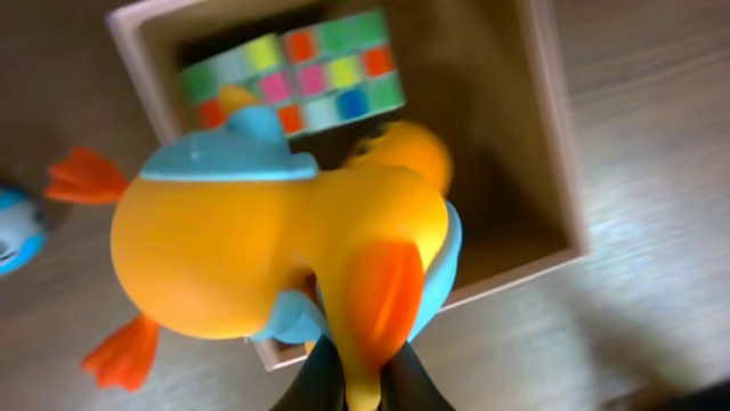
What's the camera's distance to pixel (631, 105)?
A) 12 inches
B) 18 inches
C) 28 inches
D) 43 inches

A)

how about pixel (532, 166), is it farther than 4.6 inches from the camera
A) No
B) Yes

B)

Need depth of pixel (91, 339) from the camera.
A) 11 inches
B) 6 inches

A)

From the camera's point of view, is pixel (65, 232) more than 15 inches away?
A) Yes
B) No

B)

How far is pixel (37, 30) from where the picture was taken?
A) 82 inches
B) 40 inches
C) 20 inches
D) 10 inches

D)

